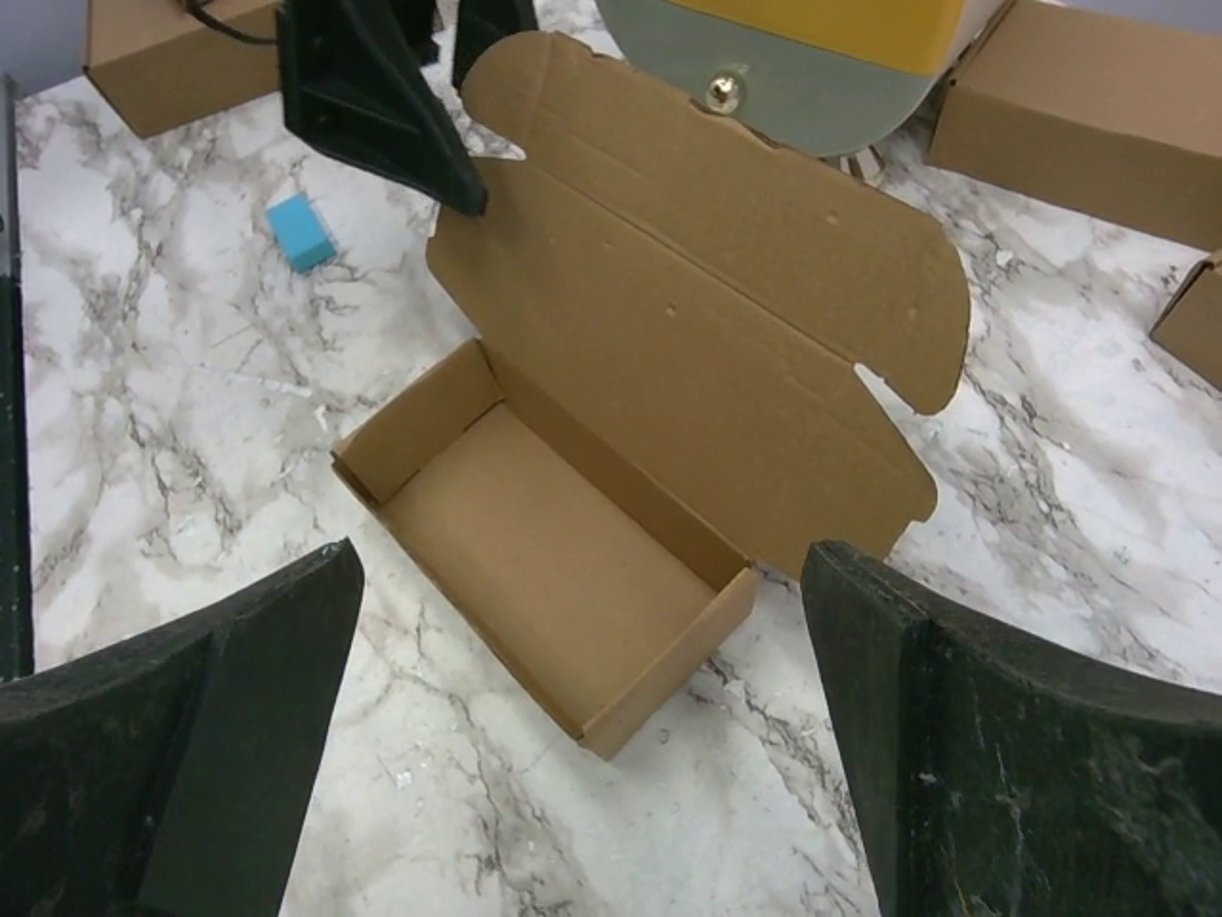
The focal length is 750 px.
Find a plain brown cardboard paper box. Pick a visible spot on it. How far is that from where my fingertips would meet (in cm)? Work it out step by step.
Where the fingertips would meet: pixel (580, 554), depth: about 14.9 cm
Plain brown cardboard paper box: pixel (655, 425), depth: about 30.9 cm
Ahead = object depth - fingertip depth = 30.9 - 14.9 = 16.0 cm
Right of the fingertips: about 2.4 cm
Down from the fingertips: about -3.3 cm
Total distance = sqrt(ahead^2 + right^2 + down^2) = sqrt(16.0^2 + 2.4^2 + (-3.3)^2) = 16.5 cm
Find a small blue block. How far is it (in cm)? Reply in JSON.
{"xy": [298, 230], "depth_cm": 49.3}
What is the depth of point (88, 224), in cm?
55.6
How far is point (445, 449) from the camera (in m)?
0.403
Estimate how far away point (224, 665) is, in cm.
9.5
